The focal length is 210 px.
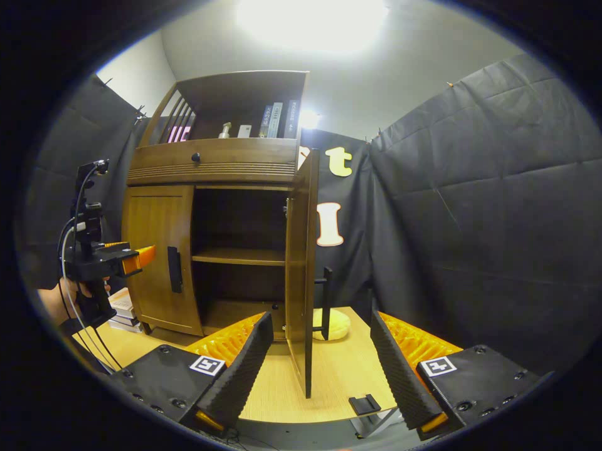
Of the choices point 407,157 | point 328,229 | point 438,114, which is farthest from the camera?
point 328,229

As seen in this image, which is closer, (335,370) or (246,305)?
(335,370)

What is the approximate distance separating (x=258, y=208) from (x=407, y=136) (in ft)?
2.955

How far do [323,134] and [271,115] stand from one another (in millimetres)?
864

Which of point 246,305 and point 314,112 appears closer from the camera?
point 246,305

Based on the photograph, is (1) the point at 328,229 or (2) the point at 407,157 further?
(1) the point at 328,229

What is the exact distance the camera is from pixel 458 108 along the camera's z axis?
50.2 centimetres

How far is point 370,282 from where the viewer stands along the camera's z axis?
3.768 feet

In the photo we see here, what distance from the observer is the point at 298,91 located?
2.108 ft

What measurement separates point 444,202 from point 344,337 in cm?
70.8

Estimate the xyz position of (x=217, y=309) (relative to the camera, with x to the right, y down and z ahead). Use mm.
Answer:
(-354, 383, 714)

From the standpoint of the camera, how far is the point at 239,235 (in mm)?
815

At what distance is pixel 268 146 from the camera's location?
0.503 m

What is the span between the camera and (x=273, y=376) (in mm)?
425

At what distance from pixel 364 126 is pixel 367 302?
1.551 meters

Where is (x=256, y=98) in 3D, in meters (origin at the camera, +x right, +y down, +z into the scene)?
(-0.214, -0.624, 0.700)

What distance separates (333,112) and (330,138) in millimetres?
319

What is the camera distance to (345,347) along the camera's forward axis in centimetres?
57.1

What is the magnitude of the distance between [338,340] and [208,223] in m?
0.739

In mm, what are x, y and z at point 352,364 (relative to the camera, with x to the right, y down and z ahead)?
(142, 487, 468)

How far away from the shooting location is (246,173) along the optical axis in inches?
19.33

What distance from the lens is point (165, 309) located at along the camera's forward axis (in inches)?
17.53

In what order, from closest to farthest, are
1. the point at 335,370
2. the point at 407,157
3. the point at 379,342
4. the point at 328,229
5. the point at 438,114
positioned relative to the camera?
the point at 379,342
the point at 335,370
the point at 438,114
the point at 407,157
the point at 328,229
